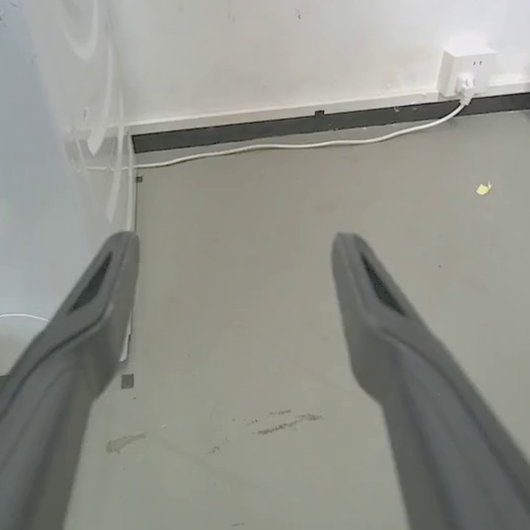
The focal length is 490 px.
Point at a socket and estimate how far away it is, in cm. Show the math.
Position in the image: (469, 57)
Endpoints: (440, 66), (496, 66)
Span in the image = 496 - 440 = 56 px
True span ≈ 11.3 cm
Depth = focal length × true span / span in the image = 490 × 11.3 / 56 = 98.9 cm
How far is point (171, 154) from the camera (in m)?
1.025
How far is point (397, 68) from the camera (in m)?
0.984
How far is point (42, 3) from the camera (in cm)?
39.3
